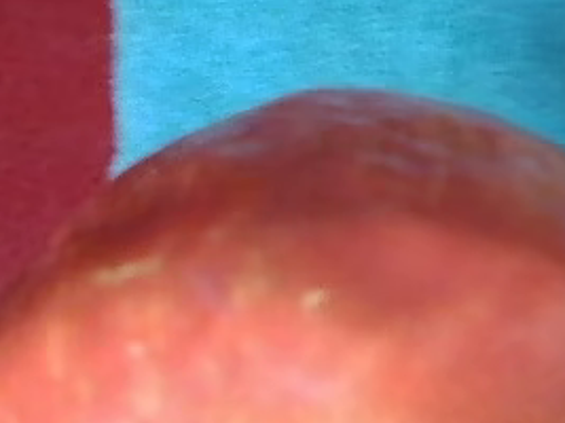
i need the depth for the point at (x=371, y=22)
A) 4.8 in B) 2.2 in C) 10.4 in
C
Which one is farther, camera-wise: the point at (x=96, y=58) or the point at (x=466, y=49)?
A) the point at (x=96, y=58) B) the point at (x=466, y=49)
A
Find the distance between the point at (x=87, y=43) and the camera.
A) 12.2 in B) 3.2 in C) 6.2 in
A
